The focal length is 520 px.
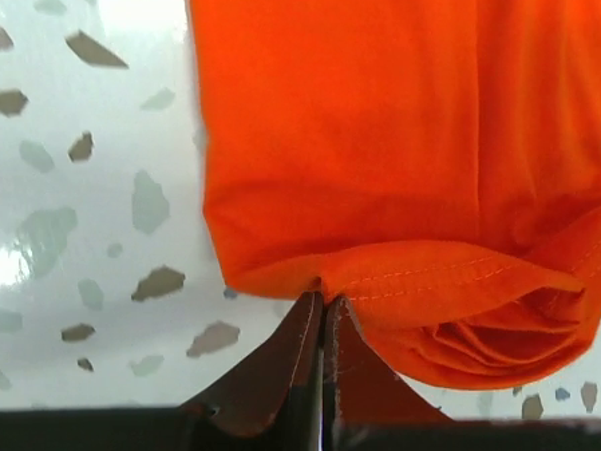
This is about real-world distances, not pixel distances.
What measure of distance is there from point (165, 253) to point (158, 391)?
54 mm

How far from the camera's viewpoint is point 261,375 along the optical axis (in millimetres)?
89

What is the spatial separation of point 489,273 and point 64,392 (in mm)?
154

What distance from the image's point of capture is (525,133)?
8.41 inches

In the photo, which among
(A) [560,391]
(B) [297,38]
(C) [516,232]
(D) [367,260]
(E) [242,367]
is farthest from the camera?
(A) [560,391]

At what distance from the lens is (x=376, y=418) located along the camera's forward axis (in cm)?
3.3

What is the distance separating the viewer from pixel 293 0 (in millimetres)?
181

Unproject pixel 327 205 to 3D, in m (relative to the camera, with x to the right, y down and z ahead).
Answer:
(0.010, -0.008, 0.199)

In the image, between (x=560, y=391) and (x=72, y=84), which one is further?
(x=560, y=391)

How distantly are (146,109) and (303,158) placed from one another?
5.6 cm

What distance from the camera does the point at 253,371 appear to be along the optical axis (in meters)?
0.091

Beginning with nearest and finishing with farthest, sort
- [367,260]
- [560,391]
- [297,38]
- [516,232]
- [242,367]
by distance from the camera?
1. [242,367]
2. [367,260]
3. [297,38]
4. [516,232]
5. [560,391]

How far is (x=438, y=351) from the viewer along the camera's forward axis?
19.0 centimetres

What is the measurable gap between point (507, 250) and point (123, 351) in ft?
0.519

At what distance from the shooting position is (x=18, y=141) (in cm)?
17.2

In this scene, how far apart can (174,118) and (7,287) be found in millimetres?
78

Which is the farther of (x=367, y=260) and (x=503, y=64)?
(x=503, y=64)

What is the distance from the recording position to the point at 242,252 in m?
0.194

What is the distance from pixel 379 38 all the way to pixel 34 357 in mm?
167

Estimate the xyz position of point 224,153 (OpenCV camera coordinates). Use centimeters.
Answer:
(-2.6, -2.5, 18.6)

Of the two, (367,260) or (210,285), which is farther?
(210,285)

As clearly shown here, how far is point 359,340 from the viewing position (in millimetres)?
105

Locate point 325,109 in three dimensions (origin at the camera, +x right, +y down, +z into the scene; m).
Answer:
(0.010, -0.043, 0.192)
